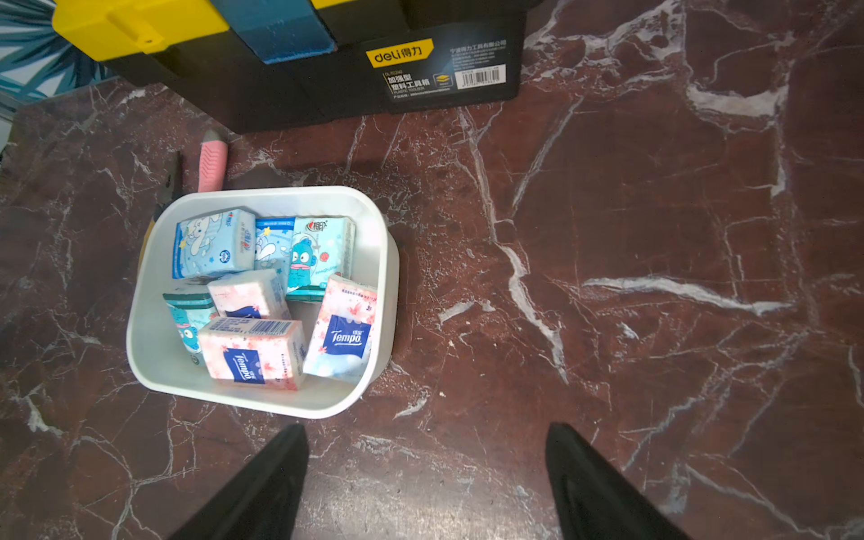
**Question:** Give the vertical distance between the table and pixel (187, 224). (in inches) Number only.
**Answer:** 2.3

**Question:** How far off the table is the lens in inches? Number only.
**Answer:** 10.6

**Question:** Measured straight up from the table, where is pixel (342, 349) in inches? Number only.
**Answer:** 1.5

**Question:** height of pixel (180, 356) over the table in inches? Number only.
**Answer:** 1.2

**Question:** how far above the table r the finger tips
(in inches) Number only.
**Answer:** 6.6

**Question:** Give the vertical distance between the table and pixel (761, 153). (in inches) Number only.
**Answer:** 0.0

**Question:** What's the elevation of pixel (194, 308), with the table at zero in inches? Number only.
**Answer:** 2.2

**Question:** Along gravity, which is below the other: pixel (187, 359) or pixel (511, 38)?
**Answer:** pixel (187, 359)

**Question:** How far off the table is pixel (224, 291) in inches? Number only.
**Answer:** 2.4

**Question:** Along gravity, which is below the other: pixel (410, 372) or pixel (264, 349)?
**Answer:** pixel (410, 372)

